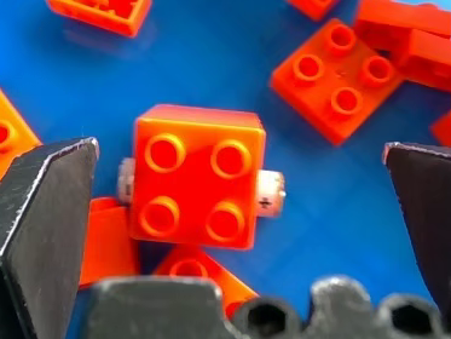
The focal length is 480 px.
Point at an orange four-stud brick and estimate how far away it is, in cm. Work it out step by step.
Location: (197, 177)
Edge pixels: (135, 171), (256, 182)
Size in pixels = √((256 - 135)² + (182 - 171)²) = 121 px
Real size ≈ 3.1 cm
Distance from the camera = focal length × real size / size in pixels = 480 × 3.1 / 121 = 12.3 cm
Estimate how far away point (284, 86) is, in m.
0.15
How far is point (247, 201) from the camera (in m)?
0.12
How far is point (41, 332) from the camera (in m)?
0.07
